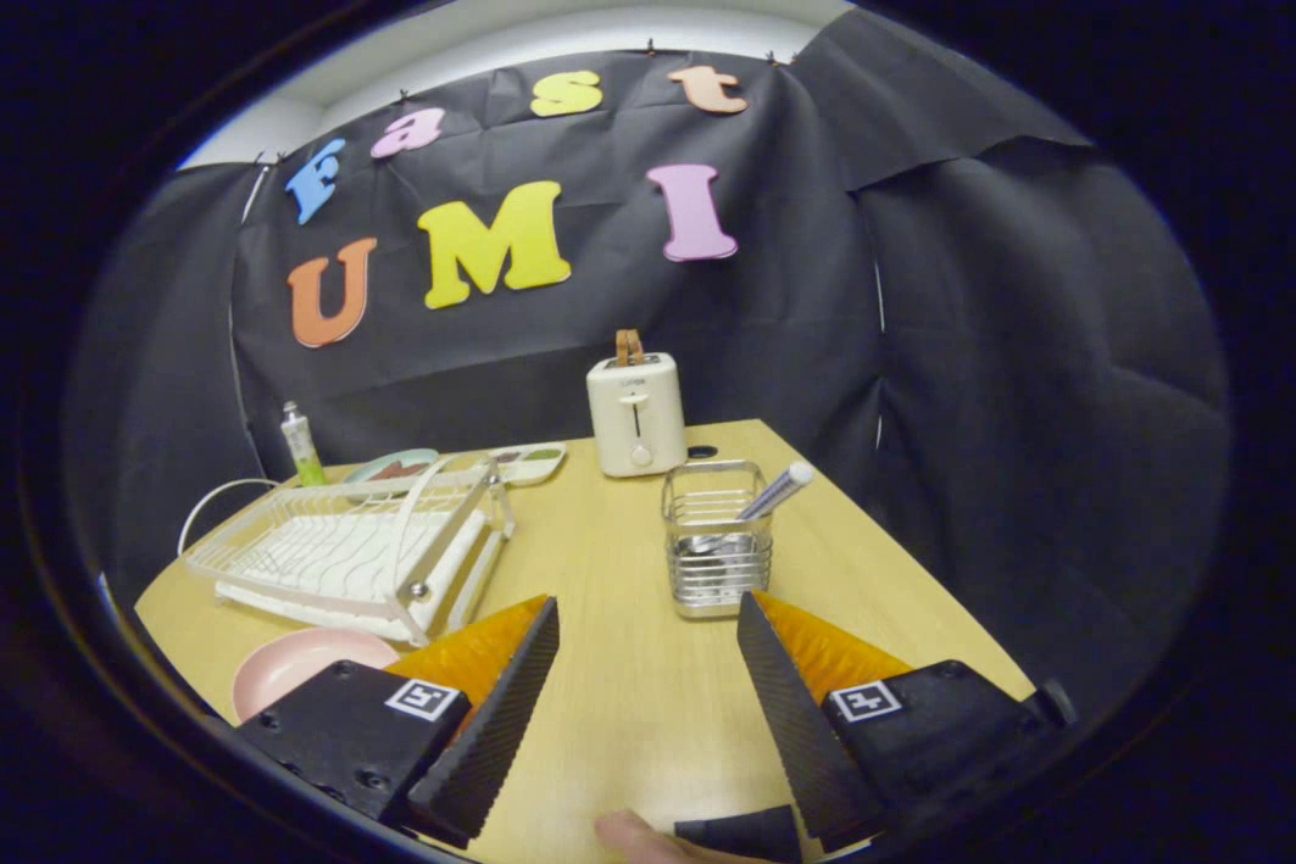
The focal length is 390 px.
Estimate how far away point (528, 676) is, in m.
0.094
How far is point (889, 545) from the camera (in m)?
0.295
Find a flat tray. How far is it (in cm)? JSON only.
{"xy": [527, 460], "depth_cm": 63.9}
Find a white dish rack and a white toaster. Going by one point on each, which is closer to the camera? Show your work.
White dish rack: at (352, 553), depth: about 34.6 cm
White toaster: at (635, 414), depth: about 49.9 cm
Depths: 34.6 < 49.9
Closer: white dish rack
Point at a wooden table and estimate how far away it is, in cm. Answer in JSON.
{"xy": [619, 683], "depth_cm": 20.4}
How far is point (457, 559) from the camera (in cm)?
33.3
